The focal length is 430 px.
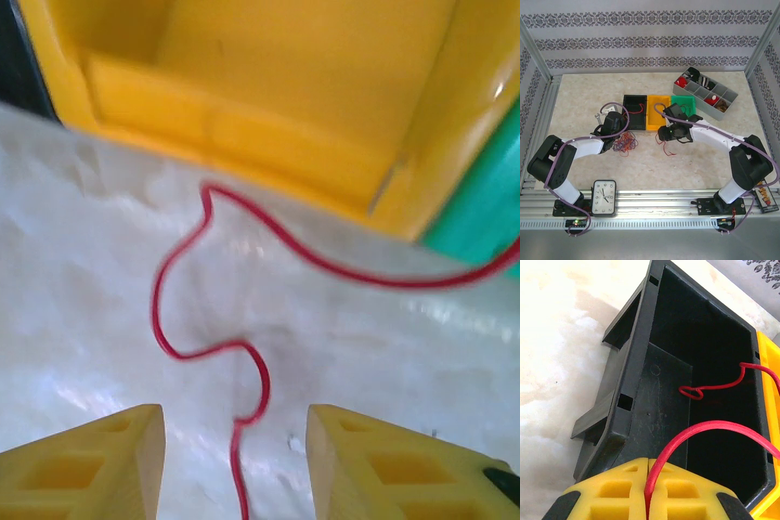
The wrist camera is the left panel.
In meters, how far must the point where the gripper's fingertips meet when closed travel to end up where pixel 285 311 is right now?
0.07

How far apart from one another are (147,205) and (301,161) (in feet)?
0.24

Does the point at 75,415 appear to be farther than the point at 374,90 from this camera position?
Yes

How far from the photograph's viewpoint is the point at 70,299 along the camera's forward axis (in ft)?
0.57

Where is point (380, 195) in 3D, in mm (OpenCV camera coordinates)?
(33, -17, 118)

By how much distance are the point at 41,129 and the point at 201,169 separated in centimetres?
7.2

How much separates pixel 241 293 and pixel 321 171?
0.06 m

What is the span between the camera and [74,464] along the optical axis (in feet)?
0.23

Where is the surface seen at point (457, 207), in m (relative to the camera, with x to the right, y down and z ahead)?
(0.050, -0.013, 0.112)

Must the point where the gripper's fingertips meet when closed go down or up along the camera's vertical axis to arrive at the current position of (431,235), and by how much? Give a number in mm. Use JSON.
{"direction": "up", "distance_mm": 43}

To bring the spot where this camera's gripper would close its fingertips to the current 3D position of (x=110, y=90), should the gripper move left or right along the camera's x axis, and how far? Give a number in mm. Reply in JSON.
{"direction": "left", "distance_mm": 39}

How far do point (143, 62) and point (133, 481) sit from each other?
14.1 cm

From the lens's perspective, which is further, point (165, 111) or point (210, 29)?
point (210, 29)

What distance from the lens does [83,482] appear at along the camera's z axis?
0.07 meters

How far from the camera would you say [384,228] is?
0.12 meters

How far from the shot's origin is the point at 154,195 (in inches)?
6.57

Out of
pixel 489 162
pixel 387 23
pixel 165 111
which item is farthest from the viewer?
pixel 387 23

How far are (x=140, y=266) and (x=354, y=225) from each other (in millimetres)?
84

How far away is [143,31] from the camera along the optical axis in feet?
0.48

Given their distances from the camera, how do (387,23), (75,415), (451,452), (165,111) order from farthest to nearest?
1. (75,415)
2. (387,23)
3. (165,111)
4. (451,452)

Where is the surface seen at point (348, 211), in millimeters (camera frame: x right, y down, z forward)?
(25, -14, 125)

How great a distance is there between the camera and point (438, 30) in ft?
0.49

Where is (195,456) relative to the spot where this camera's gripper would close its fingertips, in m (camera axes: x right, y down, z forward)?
(-0.021, 0.042, 0.075)

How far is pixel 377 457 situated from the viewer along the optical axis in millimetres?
71

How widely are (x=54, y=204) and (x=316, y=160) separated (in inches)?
4.57

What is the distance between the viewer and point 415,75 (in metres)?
0.15

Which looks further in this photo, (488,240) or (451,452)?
(488,240)
